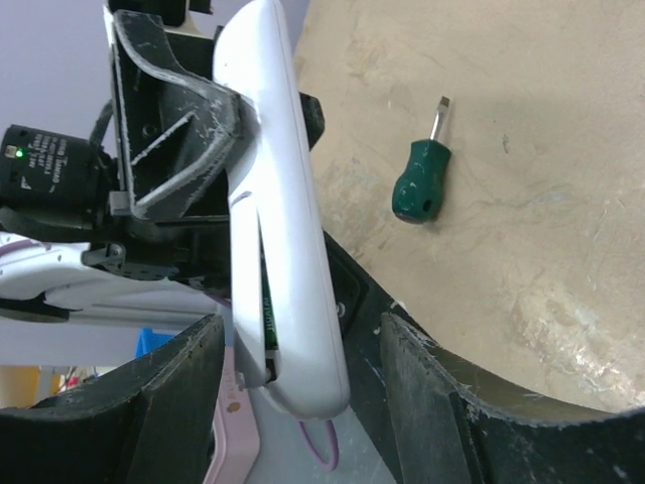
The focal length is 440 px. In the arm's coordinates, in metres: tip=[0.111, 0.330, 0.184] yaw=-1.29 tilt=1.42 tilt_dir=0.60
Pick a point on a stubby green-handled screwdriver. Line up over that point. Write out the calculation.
Stubby green-handled screwdriver: at (417, 194)
Going straight down, the gripper lands at: (299, 325)
Offset right in the image ≈ -0.073 m (measured parallel to the ground, though from here the point appears right of the landing spot)
Offset up in the image ≈ 0.122 m
Image right, in the arm's axes = (cos(yaw), sin(yaw)) = (cos(-1.29), sin(-1.29)) = (0.277, -0.961)
Image up, in the arm's axes = (-sin(yaw), cos(yaw)) = (0.961, 0.277)
Move = offset right × image right + offset up × image up = -0.073 × (0.277, -0.961) + 0.122 × (0.961, 0.277) = (0.097, 0.104) m
New position = tip + move = (0.111, 0.330) + (0.097, 0.104) = (0.208, 0.434) m
Length of the move = √(0.097² + 0.104²) = 0.142 m
Lined up already (within 0.02 m)? 0.142 ≥ 0.02, so no
